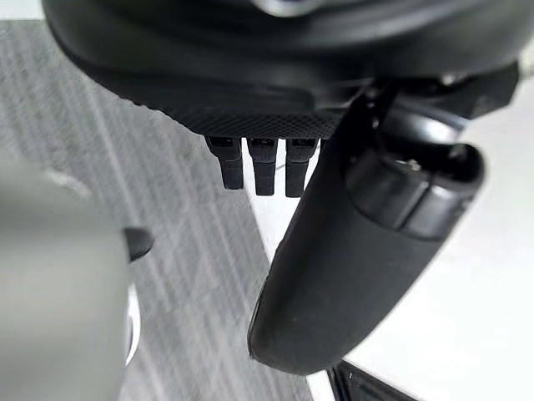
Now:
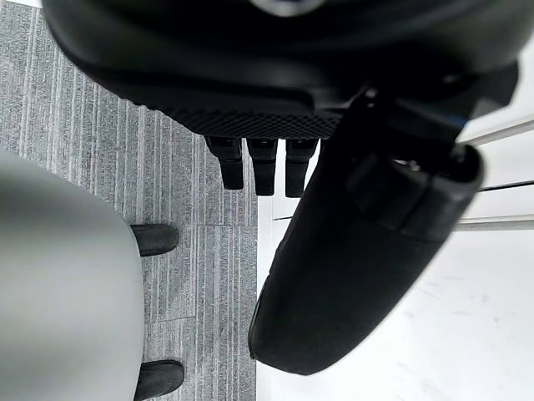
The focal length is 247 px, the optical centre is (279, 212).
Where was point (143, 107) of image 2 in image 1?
[91, 104]
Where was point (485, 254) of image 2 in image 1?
hidden
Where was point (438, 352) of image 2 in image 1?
hidden
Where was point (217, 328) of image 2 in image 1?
[242, 290]
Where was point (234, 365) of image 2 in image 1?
hidden
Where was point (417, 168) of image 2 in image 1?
on the gripper
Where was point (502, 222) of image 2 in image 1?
hidden
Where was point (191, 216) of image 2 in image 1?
[182, 199]
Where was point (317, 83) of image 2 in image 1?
on the gripper
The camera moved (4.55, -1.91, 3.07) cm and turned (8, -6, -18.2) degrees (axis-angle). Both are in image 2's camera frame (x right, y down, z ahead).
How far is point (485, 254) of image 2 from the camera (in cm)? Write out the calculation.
Match in image 1: hidden, so can't triangulate
Estimated depth: about 19.2 cm
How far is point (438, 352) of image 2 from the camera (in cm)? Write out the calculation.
Match in image 1: hidden, so can't triangulate
Estimated depth: about 22.1 cm
